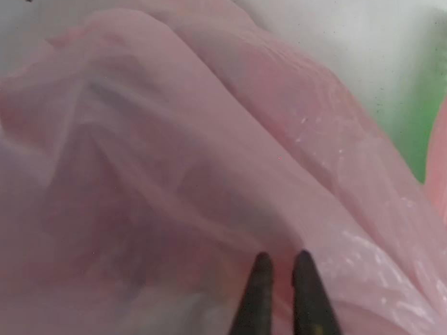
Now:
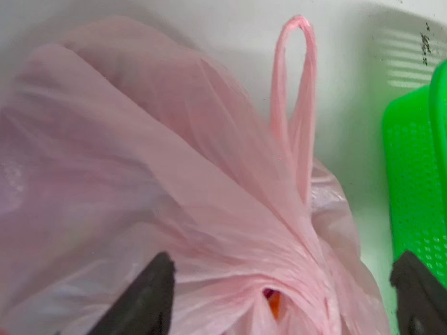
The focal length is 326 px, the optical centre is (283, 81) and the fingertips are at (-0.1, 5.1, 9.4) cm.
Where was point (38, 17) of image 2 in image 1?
out of view
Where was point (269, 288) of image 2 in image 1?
out of view
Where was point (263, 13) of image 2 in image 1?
[340, 4]
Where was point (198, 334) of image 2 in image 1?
out of view
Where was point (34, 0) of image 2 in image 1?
out of view
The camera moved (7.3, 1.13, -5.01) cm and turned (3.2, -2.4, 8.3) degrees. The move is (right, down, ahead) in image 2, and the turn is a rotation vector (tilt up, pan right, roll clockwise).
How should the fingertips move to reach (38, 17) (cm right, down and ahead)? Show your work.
In image 1: out of view, so can't triangulate
Depth ≈ 22.3 cm
Right of the camera ≈ -16.8 cm
Down from the camera ≈ -4.2 cm
Offset = (right, down, depth) − fingertips = (-16.8, -4.2, 22.3) − (-0.1, 5.1, 9.4) = (-16.7, -9.3, 12.9) cm
Would the fingertips close on that exact spot? no
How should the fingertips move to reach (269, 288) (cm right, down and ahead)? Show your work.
In image 1: out of view, so can't triangulate
Depth ≈ 12.3 cm
Right of the camera ≈ -0.5 cm
Down from the camera ≈ 7.3 cm
Offset = (right, down, depth) − fingertips = (-0.5, 7.3, 12.3) − (-0.1, 5.1, 9.4) = (-0.4, 2.2, 2.9) cm
Would the fingertips close on that exact spot? no
